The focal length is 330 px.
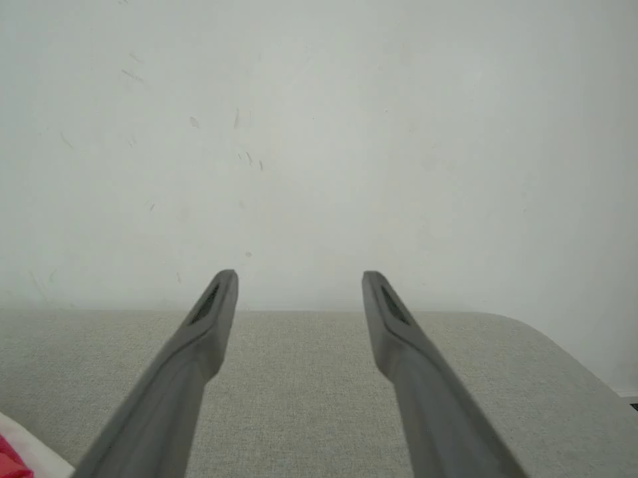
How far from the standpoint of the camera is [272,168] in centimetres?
50.8

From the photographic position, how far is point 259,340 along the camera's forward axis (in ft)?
1.261

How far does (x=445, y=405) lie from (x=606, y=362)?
2.776 feet

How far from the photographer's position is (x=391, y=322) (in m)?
0.083

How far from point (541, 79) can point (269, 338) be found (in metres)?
0.533

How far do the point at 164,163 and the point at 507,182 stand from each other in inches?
21.43

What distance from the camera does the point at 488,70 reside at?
0.478m

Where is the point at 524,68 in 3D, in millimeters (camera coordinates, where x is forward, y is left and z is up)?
(478, -297, 248)

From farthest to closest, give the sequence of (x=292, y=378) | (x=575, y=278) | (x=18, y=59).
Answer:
1. (x=575, y=278)
2. (x=18, y=59)
3. (x=292, y=378)

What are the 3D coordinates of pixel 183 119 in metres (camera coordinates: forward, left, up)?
(0.473, 0.202, 0.179)

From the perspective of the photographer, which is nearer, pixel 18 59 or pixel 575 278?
pixel 18 59

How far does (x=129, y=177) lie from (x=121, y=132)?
69 millimetres

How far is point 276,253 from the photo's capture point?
56.2 centimetres

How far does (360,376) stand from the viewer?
1.100 ft

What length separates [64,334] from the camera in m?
0.375

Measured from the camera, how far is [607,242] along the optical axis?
576mm

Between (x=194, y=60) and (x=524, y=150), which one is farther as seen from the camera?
(x=524, y=150)

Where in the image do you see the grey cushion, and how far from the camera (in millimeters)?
[304,371], 337 millimeters
